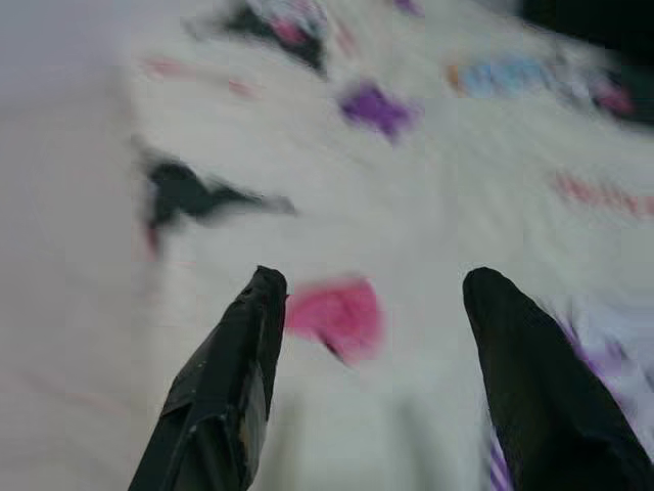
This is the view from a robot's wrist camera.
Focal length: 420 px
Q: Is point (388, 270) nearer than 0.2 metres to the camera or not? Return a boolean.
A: False
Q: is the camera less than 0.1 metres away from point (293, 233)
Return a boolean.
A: False
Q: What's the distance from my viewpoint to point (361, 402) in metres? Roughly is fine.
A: 0.24
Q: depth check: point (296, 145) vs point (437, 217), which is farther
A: point (296, 145)
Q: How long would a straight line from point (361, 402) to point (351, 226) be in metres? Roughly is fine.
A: 0.16
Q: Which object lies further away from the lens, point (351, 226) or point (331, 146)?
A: point (331, 146)
